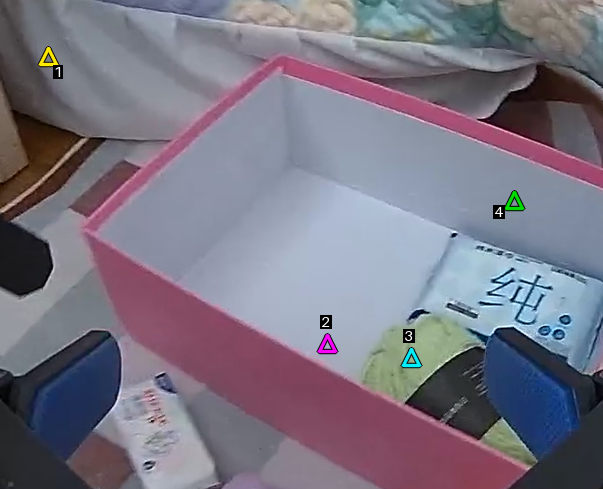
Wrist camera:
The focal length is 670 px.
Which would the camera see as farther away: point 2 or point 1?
Point 1.
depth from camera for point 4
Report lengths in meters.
0.438 m.
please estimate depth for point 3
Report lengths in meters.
0.352 m.
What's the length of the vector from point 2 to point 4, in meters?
0.157 m.
